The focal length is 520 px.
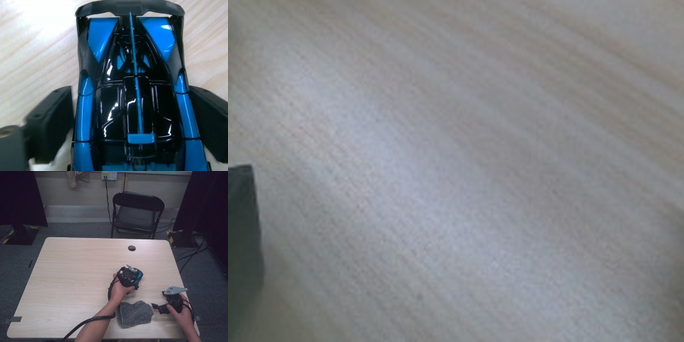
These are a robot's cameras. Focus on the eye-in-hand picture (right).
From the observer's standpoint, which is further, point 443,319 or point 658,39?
point 658,39

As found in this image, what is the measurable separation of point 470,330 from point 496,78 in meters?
0.058

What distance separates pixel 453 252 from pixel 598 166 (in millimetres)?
36

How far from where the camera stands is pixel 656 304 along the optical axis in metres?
0.099

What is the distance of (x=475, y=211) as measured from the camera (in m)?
0.106

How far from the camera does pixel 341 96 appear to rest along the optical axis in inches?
4.67

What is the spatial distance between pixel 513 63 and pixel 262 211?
66mm

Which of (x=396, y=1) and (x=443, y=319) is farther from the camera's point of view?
(x=396, y=1)

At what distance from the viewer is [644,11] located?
0.132 meters

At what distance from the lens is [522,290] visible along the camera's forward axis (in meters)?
0.099

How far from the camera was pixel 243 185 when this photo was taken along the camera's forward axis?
0.258ft

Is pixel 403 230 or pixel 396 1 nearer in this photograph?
pixel 403 230

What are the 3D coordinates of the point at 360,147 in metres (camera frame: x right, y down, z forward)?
(-0.021, -0.005, 0.113)

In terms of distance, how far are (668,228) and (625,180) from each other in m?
0.013

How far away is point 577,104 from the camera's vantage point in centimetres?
11.8

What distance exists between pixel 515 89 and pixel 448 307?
52mm

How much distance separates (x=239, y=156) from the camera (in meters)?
0.111

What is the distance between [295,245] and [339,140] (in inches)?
0.98

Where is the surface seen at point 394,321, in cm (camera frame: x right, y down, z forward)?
(-1.2, 2.8, 9.6)

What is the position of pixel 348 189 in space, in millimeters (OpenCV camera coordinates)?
(-23, 4, 108)

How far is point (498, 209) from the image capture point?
107 millimetres
